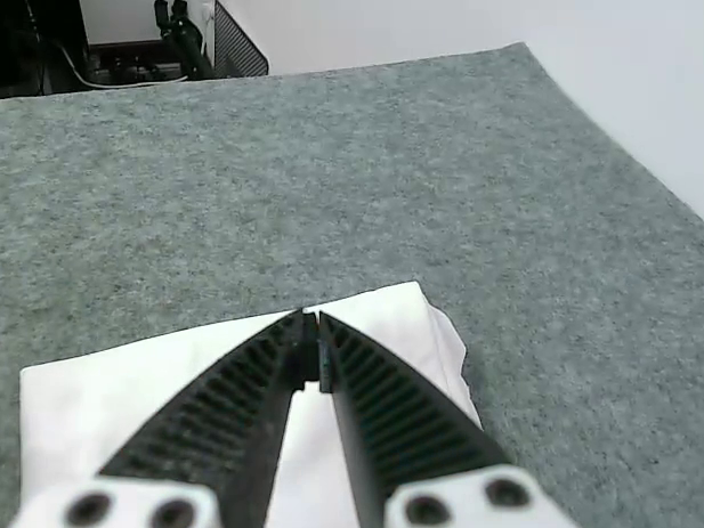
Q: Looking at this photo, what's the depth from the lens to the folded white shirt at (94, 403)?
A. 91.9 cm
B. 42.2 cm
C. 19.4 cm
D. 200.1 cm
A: C.
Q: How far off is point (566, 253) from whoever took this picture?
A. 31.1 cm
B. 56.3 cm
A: A.
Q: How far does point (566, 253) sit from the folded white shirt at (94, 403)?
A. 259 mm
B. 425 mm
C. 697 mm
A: A.
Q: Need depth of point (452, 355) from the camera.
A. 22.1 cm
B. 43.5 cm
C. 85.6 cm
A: A.
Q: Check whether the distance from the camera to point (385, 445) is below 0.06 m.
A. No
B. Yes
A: A.
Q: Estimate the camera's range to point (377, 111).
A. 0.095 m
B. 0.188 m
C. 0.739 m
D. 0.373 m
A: D.
